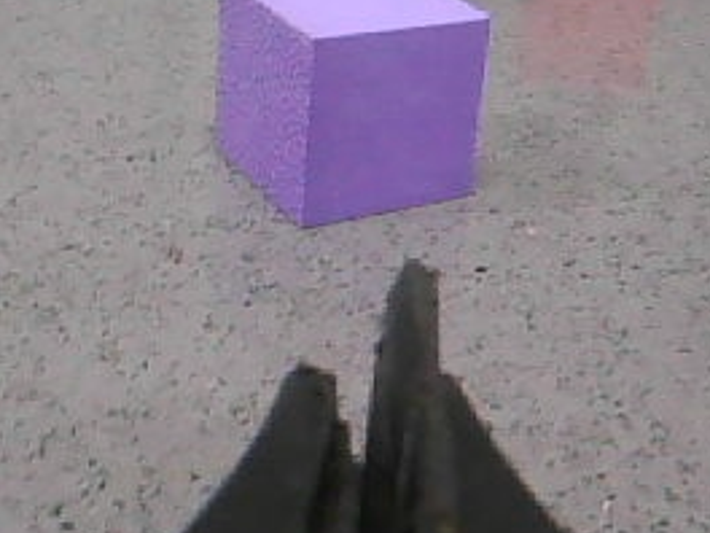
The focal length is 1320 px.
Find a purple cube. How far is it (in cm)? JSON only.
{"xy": [356, 63], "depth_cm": 36.4}
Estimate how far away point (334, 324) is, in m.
0.34
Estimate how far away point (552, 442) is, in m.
0.30
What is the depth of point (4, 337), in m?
0.32
